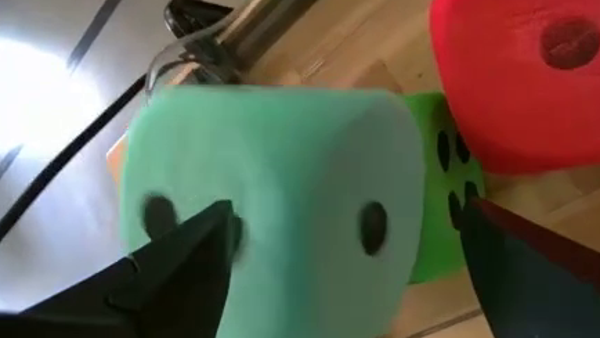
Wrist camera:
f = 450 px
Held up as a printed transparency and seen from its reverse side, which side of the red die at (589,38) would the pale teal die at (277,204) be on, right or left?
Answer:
right
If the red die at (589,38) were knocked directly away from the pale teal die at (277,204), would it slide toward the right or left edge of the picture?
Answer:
right
